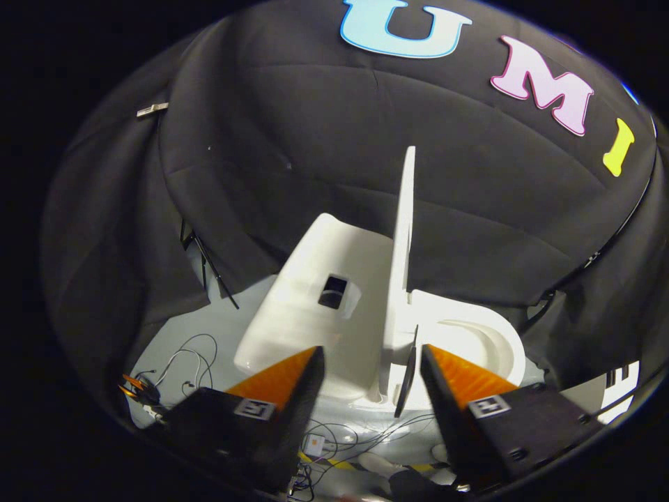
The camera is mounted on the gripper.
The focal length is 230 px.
What's the distance to the point near 340,160 from the camera position? Answer: 596 mm.
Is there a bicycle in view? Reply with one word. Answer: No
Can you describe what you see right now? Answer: I see my two orange-and-black gripper fingers in front of a white moulded object with an upright panel, standing on a pale floor against black fabric with colourful letters on it.
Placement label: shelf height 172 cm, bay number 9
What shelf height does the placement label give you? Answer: The label gives a shelf height of 172 cm.
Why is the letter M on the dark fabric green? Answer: The letter M is pink, not green.
